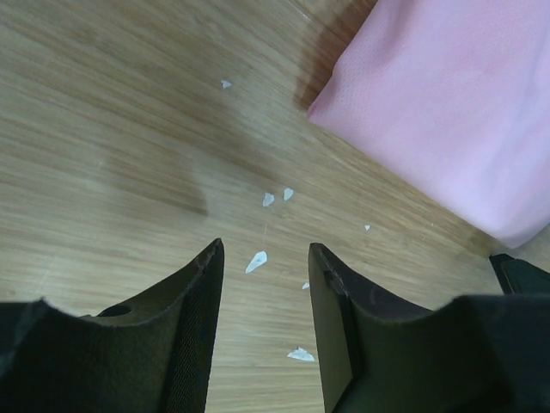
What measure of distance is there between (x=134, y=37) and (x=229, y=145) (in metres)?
0.05

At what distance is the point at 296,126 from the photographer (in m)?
0.15

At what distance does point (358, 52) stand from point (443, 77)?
3.6 cm

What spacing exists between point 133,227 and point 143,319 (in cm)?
9.0

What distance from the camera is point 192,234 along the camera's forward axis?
16.1 cm

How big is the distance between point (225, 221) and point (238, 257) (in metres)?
0.03

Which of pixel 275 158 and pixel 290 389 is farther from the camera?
pixel 290 389

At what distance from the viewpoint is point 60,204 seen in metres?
0.13

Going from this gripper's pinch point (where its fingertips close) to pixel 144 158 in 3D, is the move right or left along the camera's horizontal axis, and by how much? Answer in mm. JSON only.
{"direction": "left", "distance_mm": 48}

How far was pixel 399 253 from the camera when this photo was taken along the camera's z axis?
0.777 feet

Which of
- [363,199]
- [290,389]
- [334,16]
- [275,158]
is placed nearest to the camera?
[334,16]

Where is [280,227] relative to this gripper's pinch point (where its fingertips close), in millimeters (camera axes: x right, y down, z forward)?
(6, -8, 31)

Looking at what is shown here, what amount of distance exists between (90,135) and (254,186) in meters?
0.07

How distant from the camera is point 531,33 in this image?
0.13 meters

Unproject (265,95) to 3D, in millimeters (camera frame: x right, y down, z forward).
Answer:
(-4, -45, 135)

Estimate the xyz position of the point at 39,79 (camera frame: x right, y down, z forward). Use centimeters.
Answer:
(-7.4, -4.0, 10.5)

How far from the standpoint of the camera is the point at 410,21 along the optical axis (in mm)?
116

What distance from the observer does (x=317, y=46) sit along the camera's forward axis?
13.1cm

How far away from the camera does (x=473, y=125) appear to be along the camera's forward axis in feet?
0.49

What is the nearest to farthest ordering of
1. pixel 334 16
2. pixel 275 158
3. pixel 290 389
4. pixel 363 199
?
pixel 334 16
pixel 275 158
pixel 363 199
pixel 290 389

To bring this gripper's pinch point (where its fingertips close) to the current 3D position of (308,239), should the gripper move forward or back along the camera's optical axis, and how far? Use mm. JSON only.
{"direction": "forward", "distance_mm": 44}

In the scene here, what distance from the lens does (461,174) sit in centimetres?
17.1

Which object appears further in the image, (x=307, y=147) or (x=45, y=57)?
(x=307, y=147)

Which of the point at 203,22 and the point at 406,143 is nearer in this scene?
the point at 203,22

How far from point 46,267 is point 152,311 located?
9.7 centimetres

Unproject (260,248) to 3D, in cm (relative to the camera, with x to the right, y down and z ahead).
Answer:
(-0.8, 2.1, 18.3)

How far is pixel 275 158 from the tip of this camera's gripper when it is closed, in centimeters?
4.1
